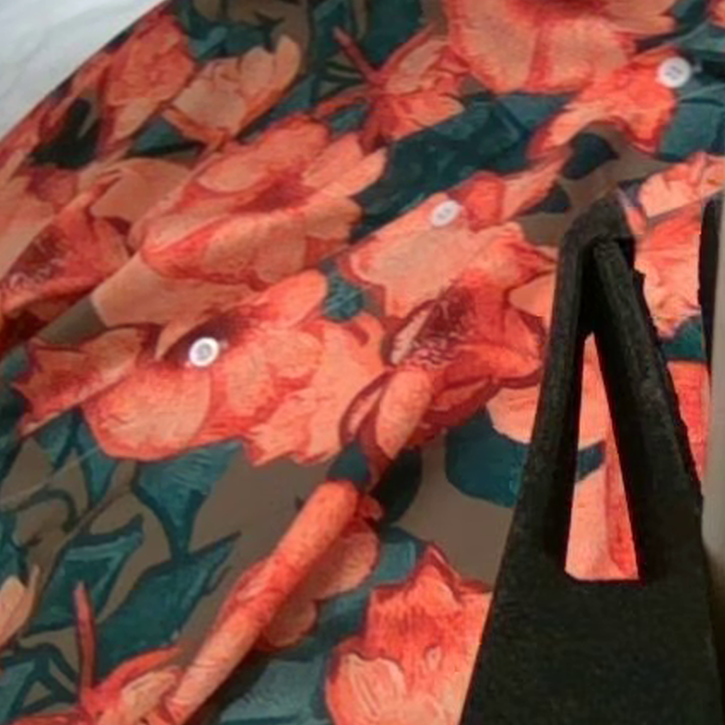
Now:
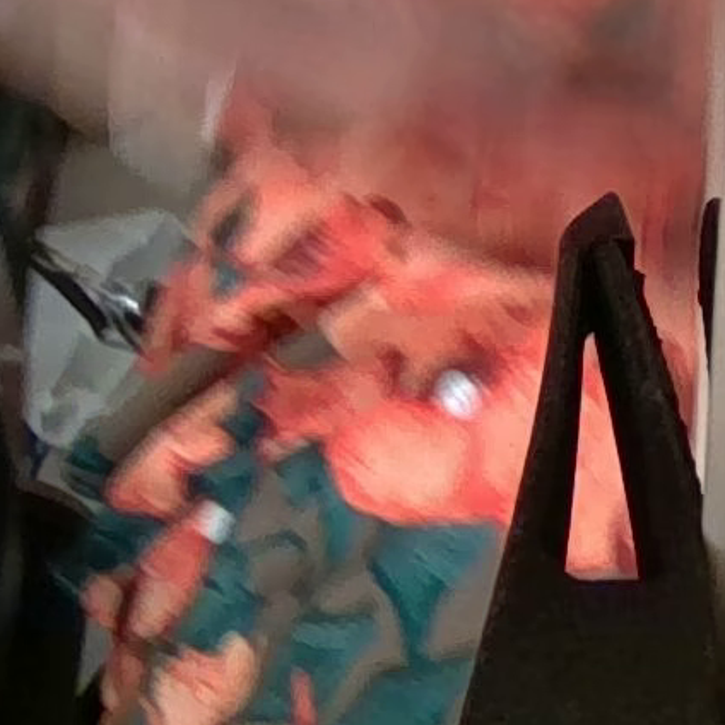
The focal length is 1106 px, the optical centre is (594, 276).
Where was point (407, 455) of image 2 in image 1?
[157, 405]
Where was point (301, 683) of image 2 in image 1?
[78, 592]
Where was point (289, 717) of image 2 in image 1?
[69, 620]
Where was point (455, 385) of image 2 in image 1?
[198, 342]
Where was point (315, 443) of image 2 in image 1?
[70, 411]
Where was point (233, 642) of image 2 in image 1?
[5, 584]
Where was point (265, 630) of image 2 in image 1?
[38, 562]
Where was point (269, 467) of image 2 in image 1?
[26, 438]
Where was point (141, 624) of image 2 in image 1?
out of view
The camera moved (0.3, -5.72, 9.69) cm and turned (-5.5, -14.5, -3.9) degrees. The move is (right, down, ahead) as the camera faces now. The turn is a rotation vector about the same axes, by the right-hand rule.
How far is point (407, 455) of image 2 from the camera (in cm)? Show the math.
Match in image 1: (157, 405)
Lens distortion: small
Corrected for the turn = (157, 405) rotated by (5.5, 14.5, 3.9) degrees = (455, 274)
Disparity in y = 274 − 455 = -181 px
Pixels from centre = 274 − 276 = -2 px
Depth = (focal length × move down − pixels from centre × move ahead) ÷ disparity = (1106 × (-5.72) − (-2) × 9.69) ÷ (-181) = (-6326.32 − (-19.38)) ÷ (-181) = -6306.94 ÷ (-181) = 34.8 cm
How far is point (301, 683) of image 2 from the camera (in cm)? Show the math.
Match in image 1: (78, 592)
Lens distortion: small
Corrected for the turn = (78, 592) rotated by (5.5, 14.5, 3.9) degrees = (381, 436)
Disparity in y = 436 − 683 = -247 px
Pixels from centre = 436 − 276 = 160 px
Depth = (focal length × move down − pixels from centre × move ahead) ÷ disparity = (1106 × (-5.72) − 160 × 9.69) ÷ (-247) = (-6326.32 − 1550.4) ÷ (-247) = -7876.72 ÷ (-247) = 31.9 cm
